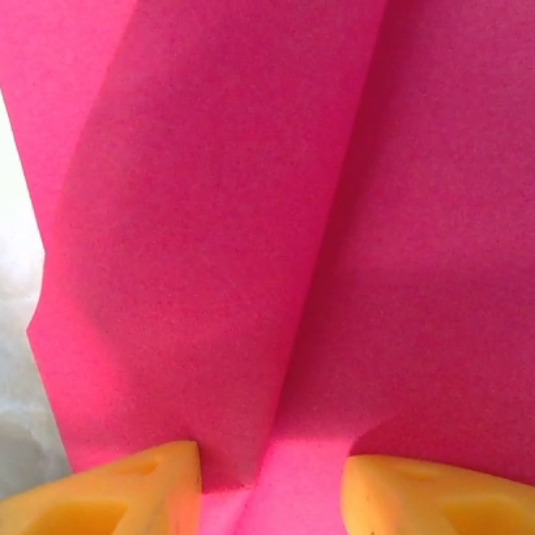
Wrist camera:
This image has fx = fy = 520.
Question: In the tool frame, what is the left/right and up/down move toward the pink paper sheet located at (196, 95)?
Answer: 12 mm to the left / 64 mm up

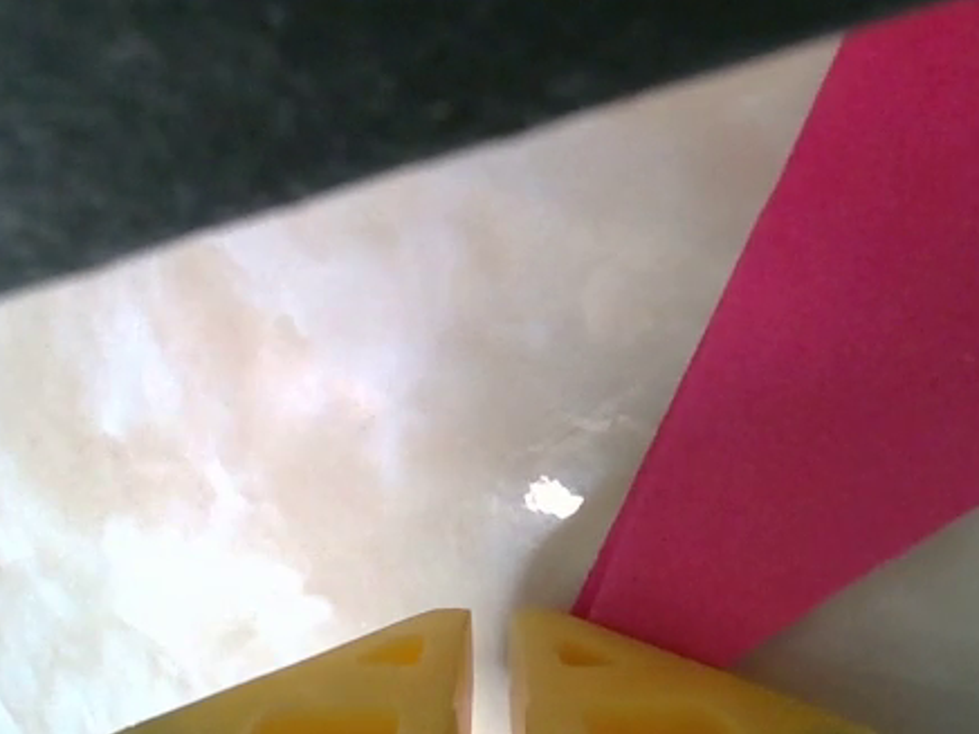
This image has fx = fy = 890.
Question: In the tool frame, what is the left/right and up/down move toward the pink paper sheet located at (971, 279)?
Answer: 36 mm to the right / 46 mm up

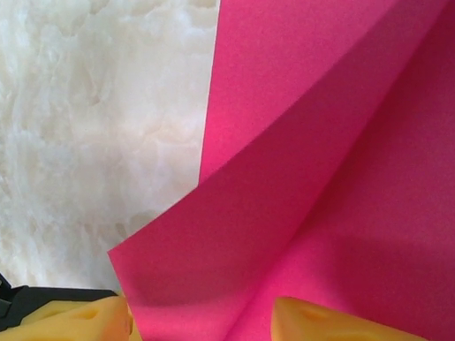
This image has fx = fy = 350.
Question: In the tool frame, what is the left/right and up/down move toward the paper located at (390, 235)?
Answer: 49 mm to the right / 21 mm up

